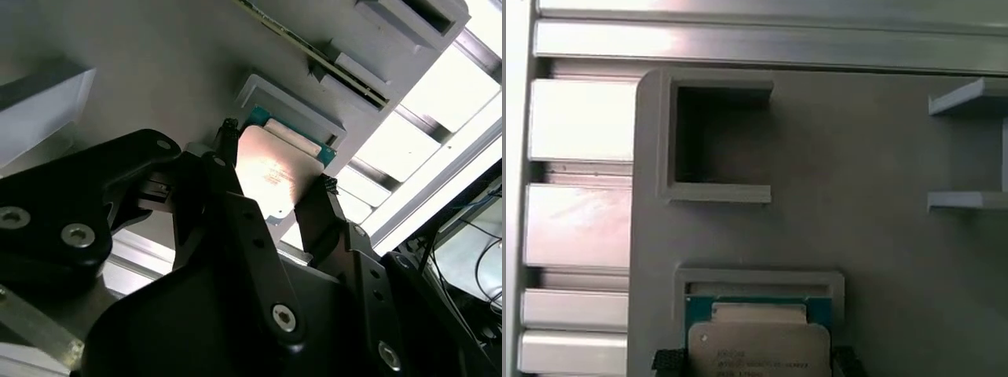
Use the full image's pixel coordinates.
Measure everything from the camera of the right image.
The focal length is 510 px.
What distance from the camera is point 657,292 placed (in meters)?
0.18

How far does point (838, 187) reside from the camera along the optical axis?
0.19 metres

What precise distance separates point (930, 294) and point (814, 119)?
0.250ft

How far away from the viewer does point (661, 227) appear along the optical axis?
0.18 metres

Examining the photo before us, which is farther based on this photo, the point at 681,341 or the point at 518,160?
the point at 518,160

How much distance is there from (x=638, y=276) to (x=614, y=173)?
0.04m

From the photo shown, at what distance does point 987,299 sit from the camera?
190mm

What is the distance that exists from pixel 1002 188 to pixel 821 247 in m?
0.07

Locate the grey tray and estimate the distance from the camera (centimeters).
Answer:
(896,243), 18.8 centimeters

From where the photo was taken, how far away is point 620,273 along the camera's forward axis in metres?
0.19

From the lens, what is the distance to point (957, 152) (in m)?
0.19

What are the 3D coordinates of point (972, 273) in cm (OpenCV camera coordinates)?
(7.8, 3.1, 19.0)

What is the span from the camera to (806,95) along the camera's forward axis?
186 mm

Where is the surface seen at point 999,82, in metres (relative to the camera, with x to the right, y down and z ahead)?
(0.071, -0.031, 0.152)

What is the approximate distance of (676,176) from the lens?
0.15 meters

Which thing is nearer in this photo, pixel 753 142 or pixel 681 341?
pixel 681 341

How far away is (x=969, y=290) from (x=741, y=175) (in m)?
0.09
